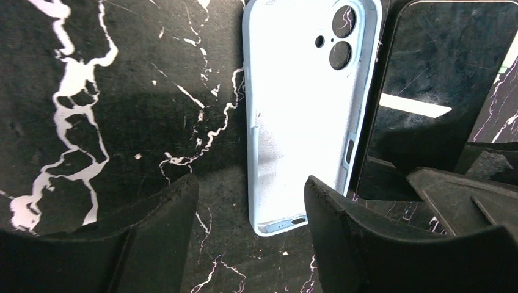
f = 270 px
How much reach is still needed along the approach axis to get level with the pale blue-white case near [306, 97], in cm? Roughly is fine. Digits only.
4
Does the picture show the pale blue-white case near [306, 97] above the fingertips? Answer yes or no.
Yes
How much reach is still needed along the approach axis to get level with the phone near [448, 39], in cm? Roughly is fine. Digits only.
7
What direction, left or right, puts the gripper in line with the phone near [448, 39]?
right
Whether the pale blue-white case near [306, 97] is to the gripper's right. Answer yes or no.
Yes
